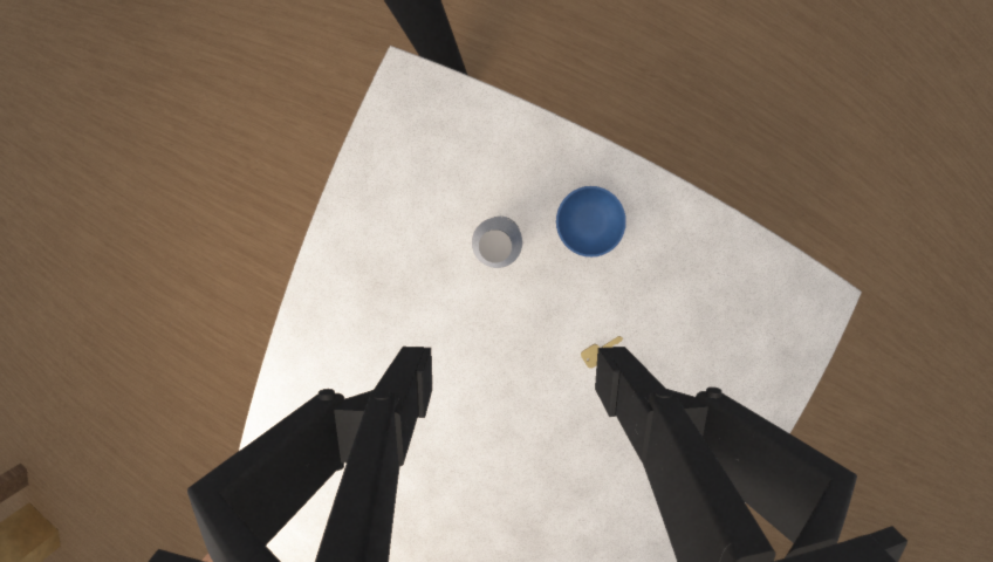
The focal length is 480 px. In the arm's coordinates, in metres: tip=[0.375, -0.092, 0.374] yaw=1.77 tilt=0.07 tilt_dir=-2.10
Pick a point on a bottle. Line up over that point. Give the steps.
Bottle: at (497, 241)
Spot straight below the gripper: (514, 255)
Error right in the picture ~ -0.016 m
Error up in the picture ~ 0.028 m
Picture right, in the arm's axes = (cos(yaw), sin(yaw)) = (cos(1.77), sin(1.77)) = (-0.198, 0.980)
Picture up, in the arm's axes = (-sin(yaw), cos(yaw)) = (-0.980, -0.198)
Move = error right * picture right + error up * picture up = -0.016 * (-0.198, 0.980) + 0.028 * (-0.980, -0.198) = (-0.024, -0.021) m
New position = tip + move = (0.375, -0.092) + (-0.024, -0.021) = (0.351, -0.113) m
Distance to move = sqrt((-0.024)**2 + (-0.021)**2) = 0.032 m
Lined up before moving (within 0.02 m)? 0.032 >= 0.02, so no
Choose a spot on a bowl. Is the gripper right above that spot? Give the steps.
Bowl: at (590, 221)
Spot straight below the gripper: (514, 255)
Error right in the picture ~ 0.093 m
Error up in the picture ~ 0.043 m
Picture right, in the arm's axes = (cos(yaw), sin(yaw)) = (cos(1.77), sin(1.77)) = (-0.198, 0.980)
Picture up, in the arm's axes = (-sin(yaw), cos(yaw)) = (-0.980, -0.198)
Move = error right * picture right + error up * picture up = 0.093 * (-0.198, 0.980) + 0.043 * (-0.980, -0.198) = (-0.061, 0.083) m
New position = tip + move = (0.375, -0.092) + (-0.061, 0.083) = (0.314, -0.009) m
Distance to move = sqrt((-0.061)**2 + 0.083**2) = 0.103 m
Lined up (within 0.02 m)? 0.103 >= 0.02, so no
